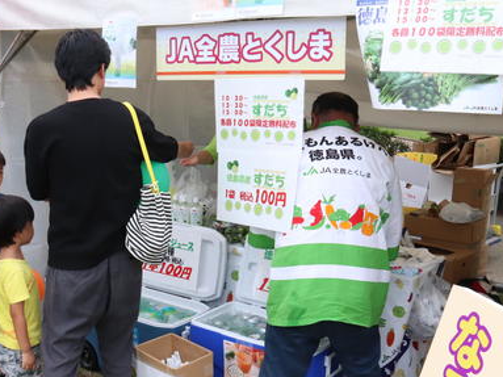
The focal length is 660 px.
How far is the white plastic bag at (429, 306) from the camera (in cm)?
338.5
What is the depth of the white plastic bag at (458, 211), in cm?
495.9
